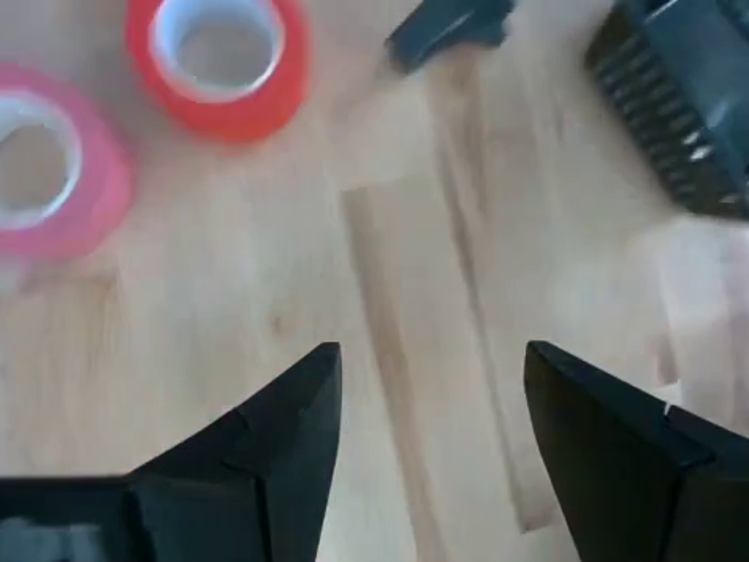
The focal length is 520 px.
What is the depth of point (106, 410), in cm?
19.1
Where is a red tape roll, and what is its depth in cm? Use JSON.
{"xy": [235, 113], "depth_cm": 17.8}
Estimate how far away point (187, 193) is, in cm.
19.7
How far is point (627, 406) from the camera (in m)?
0.079
